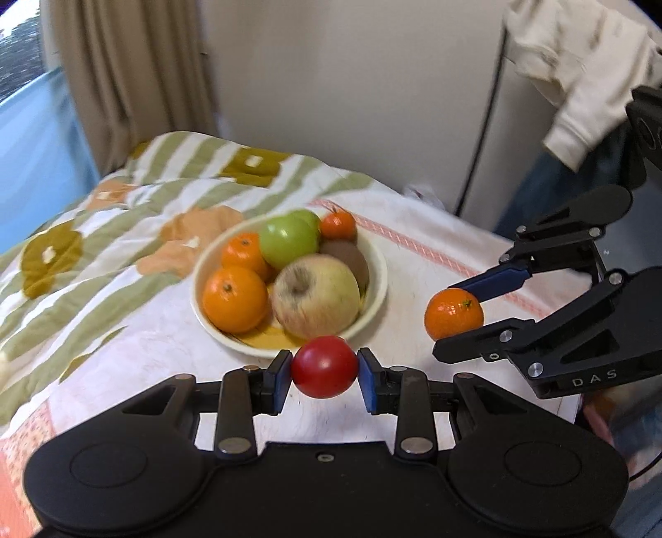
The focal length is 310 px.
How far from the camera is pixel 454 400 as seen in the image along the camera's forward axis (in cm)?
10.1

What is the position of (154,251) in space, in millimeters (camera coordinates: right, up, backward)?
(-417, 87, -665)

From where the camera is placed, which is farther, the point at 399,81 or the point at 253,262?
the point at 399,81

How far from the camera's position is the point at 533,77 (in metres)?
0.365

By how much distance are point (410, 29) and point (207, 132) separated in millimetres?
1045

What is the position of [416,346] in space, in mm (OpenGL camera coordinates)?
(85, -56, -280)

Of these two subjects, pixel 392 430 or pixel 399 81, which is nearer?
pixel 392 430

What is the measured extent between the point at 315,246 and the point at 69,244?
76.0cm

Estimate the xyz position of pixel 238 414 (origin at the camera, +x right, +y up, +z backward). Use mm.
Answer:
(-25, -36, -80)

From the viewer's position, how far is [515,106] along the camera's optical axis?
56.6 centimetres

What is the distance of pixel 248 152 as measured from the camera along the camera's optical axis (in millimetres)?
925

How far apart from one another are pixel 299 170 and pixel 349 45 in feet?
1.519

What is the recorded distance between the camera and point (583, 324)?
0.101 meters

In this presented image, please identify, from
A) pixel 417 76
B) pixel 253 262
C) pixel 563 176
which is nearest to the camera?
pixel 253 262

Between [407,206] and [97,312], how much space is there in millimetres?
627

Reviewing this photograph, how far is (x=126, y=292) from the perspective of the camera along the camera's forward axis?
0.554 m

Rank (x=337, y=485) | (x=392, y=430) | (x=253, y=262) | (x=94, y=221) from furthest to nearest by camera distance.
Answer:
1. (x=94, y=221)
2. (x=253, y=262)
3. (x=392, y=430)
4. (x=337, y=485)

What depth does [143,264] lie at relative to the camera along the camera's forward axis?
0.622m

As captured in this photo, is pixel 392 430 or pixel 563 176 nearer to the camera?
pixel 392 430

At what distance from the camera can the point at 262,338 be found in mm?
283

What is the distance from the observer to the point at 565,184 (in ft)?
1.241

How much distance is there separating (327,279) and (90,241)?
72.7cm

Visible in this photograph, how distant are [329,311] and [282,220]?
0.108m
